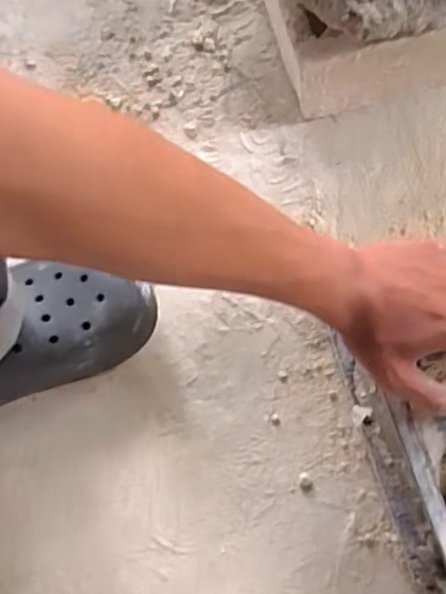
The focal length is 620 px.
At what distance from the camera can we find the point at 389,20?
1.555 feet

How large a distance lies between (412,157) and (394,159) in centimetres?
1.9

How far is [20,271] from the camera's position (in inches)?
21.96

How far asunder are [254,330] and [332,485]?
154 millimetres

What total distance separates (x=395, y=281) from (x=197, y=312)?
232 mm

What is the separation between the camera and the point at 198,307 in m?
0.589

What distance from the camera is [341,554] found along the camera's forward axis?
1.808ft

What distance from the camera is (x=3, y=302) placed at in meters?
0.477

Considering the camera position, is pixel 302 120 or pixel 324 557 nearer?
pixel 324 557

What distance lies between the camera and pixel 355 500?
55.6 cm

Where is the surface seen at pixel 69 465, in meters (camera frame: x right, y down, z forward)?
(-0.132, 0.146, 0.584)

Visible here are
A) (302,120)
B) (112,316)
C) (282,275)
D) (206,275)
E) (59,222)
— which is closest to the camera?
(59,222)

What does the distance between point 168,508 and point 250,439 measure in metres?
0.091

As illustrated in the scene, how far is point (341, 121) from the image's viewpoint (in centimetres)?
60.1

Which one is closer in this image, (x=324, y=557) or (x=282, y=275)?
(x=282, y=275)

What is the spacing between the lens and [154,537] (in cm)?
56.6

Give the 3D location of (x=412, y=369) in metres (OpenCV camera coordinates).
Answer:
(0.127, 0.047, 0.403)

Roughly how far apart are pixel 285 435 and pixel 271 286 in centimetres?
26.5

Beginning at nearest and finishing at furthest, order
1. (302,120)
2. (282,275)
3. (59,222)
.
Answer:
(59,222) < (282,275) < (302,120)

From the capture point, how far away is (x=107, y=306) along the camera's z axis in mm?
524

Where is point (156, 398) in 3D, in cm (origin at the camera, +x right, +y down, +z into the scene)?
(-5.7, 9.0, 58.6)

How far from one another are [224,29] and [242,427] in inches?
16.25

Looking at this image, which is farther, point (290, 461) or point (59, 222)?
point (290, 461)
